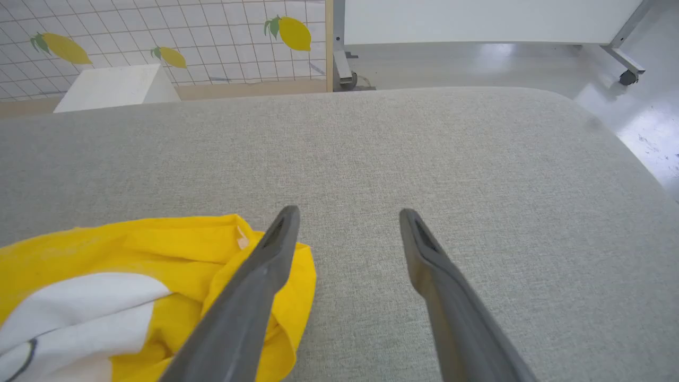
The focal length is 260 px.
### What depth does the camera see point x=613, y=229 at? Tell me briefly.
Estimated at 22.1 cm.

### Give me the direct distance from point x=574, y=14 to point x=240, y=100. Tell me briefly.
Roughly 127.3 cm in a straight line.

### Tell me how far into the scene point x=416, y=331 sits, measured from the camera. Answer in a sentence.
It's about 16.5 cm away.

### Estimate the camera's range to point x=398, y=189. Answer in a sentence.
I'd say 22.7 cm.

